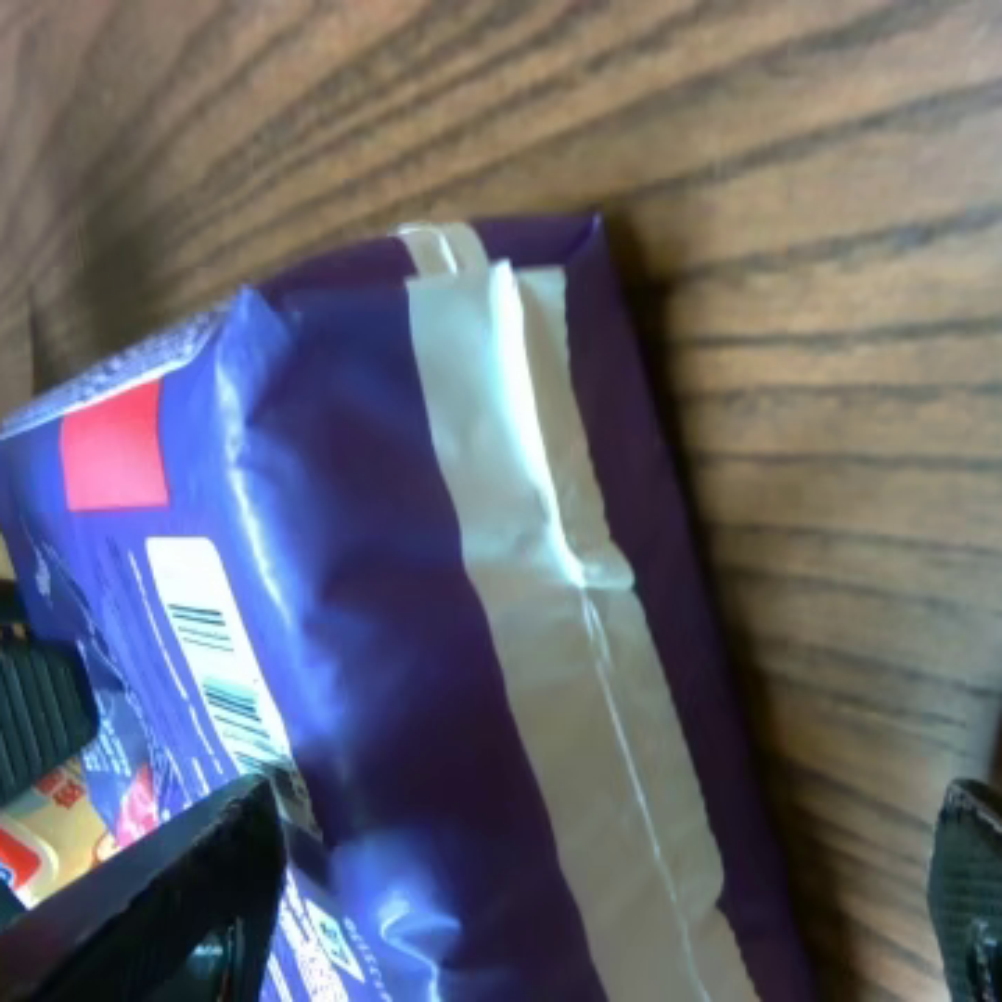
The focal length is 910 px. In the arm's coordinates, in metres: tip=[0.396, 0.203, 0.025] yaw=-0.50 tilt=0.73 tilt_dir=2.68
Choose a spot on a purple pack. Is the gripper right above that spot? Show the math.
Purple pack: pixel (335, 505)
Spot straight below the gripper: (599, 827)
Error right in the image ~ -0.019 m
Error up in the image ~ 0.036 m
Image right, in the arm's axes = (cos(yaw), sin(yaw)) = (cos(-0.50), sin(-0.50)) = (0.878, -0.479)
Image up, in the arm's axes = (-sin(yaw), cos(yaw)) = (0.479, 0.878)
Move = error right * image right + error up * image up = -0.019 * (0.878, -0.479) + 0.036 * (0.479, 0.878) = (0.001, 0.041) m
New position = tip + move = (0.396, 0.203) + (0.001, 0.041) = (0.397, 0.244) m
Distance to move = sqrt(0.001**2 + 0.041**2) = 0.041 m
Lined up (within 0.02 m)? 0.041 >= 0.02, so no
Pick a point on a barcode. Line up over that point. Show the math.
Barcode: pixel (199, 599)
Spot straight below the gripper: (599, 827)
Error right in the image ~ -0.039 m
Error up in the image ~ 0.021 m
Image right, in the arm's axes = (cos(yaw), sin(yaw)) = (cos(-0.50), sin(-0.50)) = (0.878, -0.479)
Image up, in the arm's axes = (-sin(yaw), cos(yaw)) = (0.479, 0.878)
Move = error right * image right + error up * image up = -0.039 * (0.878, -0.479) + 0.021 * (0.479, 0.878) = (-0.024, 0.037) m
New position = tip + move = (0.396, 0.203) + (-0.024, 0.037) = (0.372, 0.240) m
Distance to move = sqrt((-0.024)**2 + 0.037**2) = 0.044 m
Lined up to begin with (within 0.02 m)? 0.044 >= 0.02, so no
